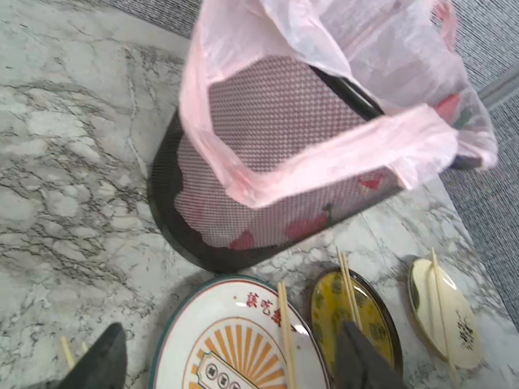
lateral gap to the yellow plate seen at [329, 300] (cm) = 13.1 to the right
tool tip to the yellow plate seen at [329, 300] along axis (cm) = 23.4
